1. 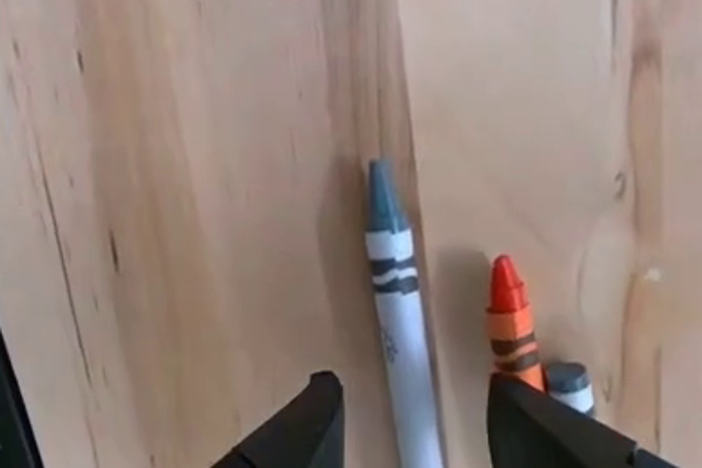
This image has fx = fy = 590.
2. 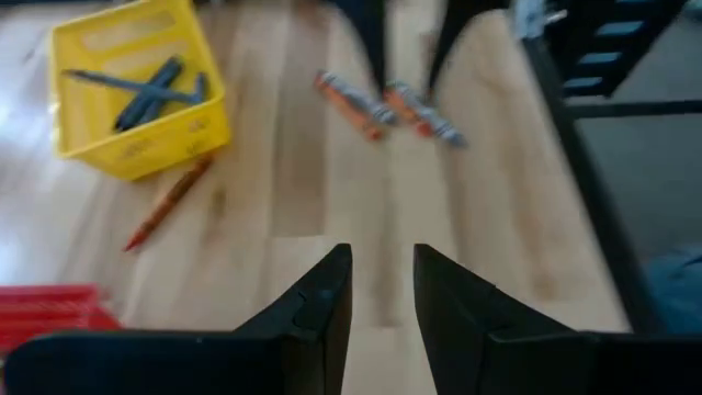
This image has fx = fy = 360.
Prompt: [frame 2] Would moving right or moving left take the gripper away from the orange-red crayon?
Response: right

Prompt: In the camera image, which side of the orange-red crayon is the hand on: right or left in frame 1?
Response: left

